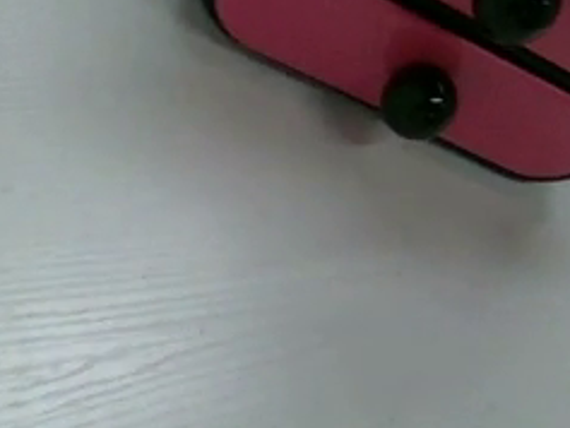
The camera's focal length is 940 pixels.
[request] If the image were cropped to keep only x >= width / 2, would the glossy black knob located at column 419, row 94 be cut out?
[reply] no
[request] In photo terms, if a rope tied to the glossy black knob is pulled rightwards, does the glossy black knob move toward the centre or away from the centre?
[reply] away from the centre
